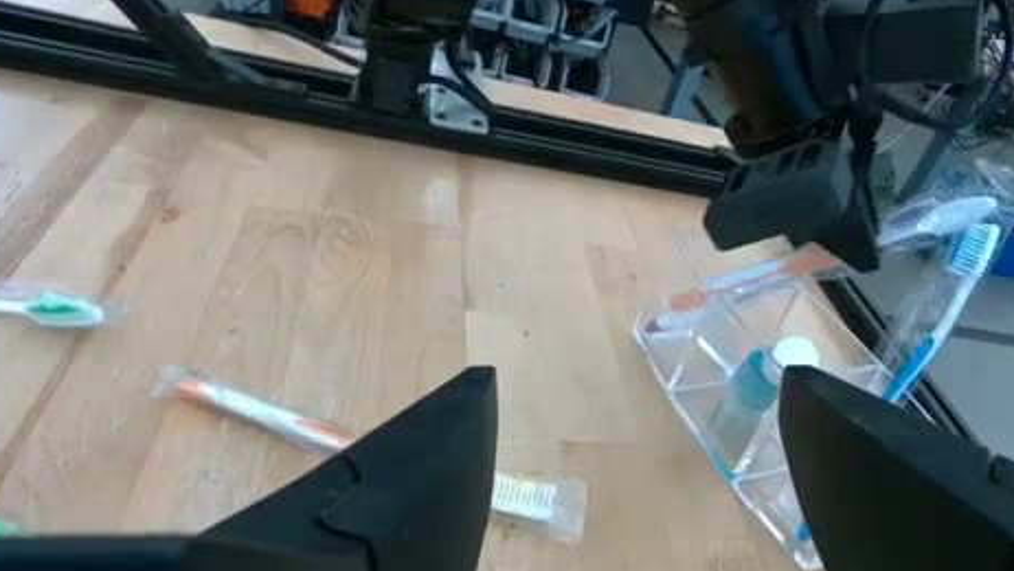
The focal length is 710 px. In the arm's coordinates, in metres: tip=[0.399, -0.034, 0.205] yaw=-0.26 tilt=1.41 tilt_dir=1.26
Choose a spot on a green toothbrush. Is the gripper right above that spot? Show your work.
Green toothbrush: pixel (55, 310)
Where the gripper would land: below the picture
Offset right in the picture ≈ -0.217 m
Offset up in the picture ≈ 0.195 m
Picture right, in the arm's axes = (cos(yaw), sin(yaw)) = (cos(-0.26), sin(-0.26)) = (0.966, -0.257)
Picture up, in the arm's axes = (-sin(yaw), cos(yaw)) = (0.257, 0.966)
Move = offset right * picture right + offset up * picture up = -0.217 * (0.966, -0.257) + 0.195 * (0.257, 0.966) = (-0.160, 0.244) m
New position = tip + move = (0.399, -0.034) + (-0.160, 0.244) = (0.239, 0.210) m
Length of the move = sqrt((-0.160)^2 + 0.244^2) = 0.292 m
Lined up (within 0.02 m)? 0.292 >= 0.02, so no
